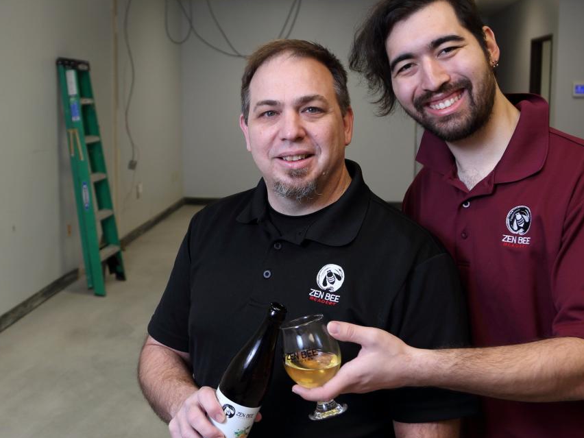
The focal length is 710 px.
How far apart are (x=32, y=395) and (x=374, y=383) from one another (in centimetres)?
293

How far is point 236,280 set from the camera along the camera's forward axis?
146 cm

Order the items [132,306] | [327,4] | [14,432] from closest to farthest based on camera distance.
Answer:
[14,432], [132,306], [327,4]

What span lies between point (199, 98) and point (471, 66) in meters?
8.30

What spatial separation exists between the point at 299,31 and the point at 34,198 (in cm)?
520

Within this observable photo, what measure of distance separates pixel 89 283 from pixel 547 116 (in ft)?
15.1

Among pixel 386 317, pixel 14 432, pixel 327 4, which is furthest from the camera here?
pixel 327 4

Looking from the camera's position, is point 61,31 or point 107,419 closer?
point 107,419

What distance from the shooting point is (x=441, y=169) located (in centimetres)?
153

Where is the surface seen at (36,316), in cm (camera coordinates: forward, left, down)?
(482, 173, 66)

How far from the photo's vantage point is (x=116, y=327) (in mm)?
4617

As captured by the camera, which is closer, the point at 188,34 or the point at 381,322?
the point at 381,322

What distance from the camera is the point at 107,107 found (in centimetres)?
653

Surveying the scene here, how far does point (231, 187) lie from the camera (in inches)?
379

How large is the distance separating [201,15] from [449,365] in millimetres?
8731

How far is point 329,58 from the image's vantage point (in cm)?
152

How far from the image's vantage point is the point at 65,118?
17.5ft

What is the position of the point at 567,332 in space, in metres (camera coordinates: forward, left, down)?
(1.22, -0.47, 0.19)

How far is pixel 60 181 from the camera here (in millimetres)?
5410

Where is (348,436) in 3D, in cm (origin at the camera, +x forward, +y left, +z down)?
(136, -11, 41)

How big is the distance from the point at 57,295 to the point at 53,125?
1275mm

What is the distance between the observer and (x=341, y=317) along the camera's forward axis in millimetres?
1331

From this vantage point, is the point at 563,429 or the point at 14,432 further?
the point at 14,432
